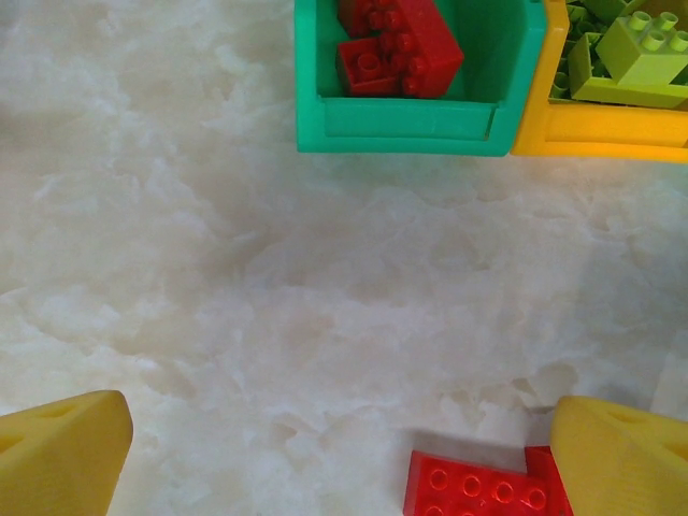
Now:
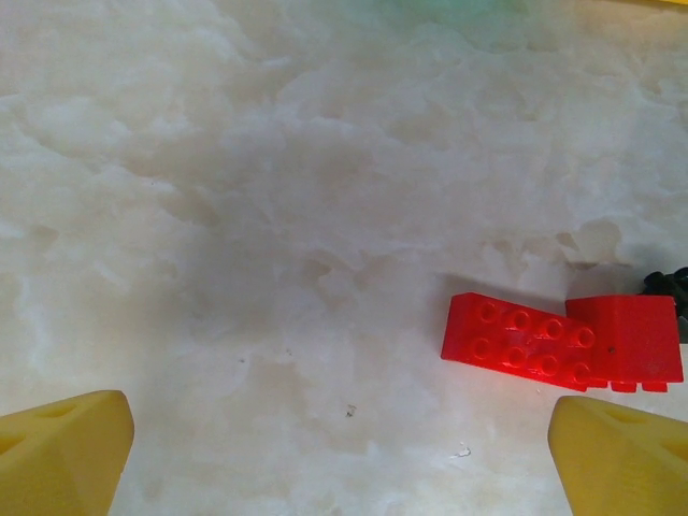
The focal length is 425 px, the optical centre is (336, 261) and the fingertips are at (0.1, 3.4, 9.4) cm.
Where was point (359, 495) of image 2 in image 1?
out of view
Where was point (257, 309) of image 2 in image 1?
[229, 475]
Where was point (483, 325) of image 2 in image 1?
[435, 492]
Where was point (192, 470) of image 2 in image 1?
out of view
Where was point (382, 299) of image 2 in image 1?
[345, 458]
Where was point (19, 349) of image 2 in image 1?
out of view
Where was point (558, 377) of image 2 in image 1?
out of view
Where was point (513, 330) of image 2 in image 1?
[465, 495]
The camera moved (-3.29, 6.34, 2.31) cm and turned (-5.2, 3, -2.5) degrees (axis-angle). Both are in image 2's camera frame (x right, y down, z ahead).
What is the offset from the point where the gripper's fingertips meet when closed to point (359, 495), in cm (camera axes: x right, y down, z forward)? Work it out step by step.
Match in image 1: out of view, so can't triangulate
Depth by eye ~ 18.5 cm
Right of the camera = (x - centre x) * depth / focal length = (359 - 336) * 18.5 / 425 = 1.0 cm
Down from the camera = (y - centre y) * depth / focal length = (495 - 261) * 18.5 / 425 = 10.2 cm
From the fingertips = (right, down, depth) - fingertips = (1.0, 10.2, 18.5) - (0.1, 3.4, 9.4) = (0.9, 6.8, 9.1) cm
Would closing now pinch that exact spot? no
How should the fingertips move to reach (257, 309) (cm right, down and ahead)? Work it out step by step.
Match in image 1: (229, 475)
Lens distortion: small
With the camera's turn undone = (229, 475) rotated by (5.2, -3, 2.5) degrees = (202, 426)
Disparity in y = 426 - 309 = 117 px
Pixels from centre = 426 - 261 = 165 px
Depth = (focal length * move down - pixels from centre * move ahead) / disparity = (425 * 6.34 - 165 * 2.31) / 117 = (2694.5 - 381.15) / 117 = 2313.35 / 117 = 19.8 cm
Right of the camera = (x - centre x) * depth / focal length = (257 - 336) * 19.8 / 425 = -3.7 cm
Down from the camera = (y - centre y) * depth / focal length = (309 - 261) * 19.8 / 425 = 2.2 cm
From the fingertips = (right, down, depth) - fingertips = (-3.7, 2.2, 19.8) - (0.1, 3.4, 9.4) = (-3.8, -1.2, 10.4) cm
Would closing now pinch that exact spot? no
